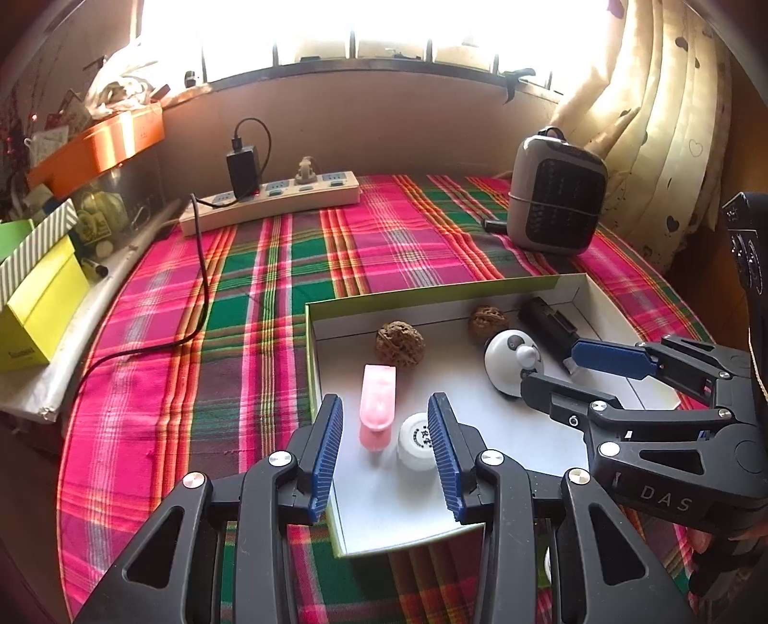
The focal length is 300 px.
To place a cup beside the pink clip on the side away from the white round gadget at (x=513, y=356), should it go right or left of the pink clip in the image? Left
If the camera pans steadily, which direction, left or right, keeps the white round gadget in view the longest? Right
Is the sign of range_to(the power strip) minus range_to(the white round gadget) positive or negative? Positive
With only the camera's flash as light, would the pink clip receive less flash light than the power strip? No
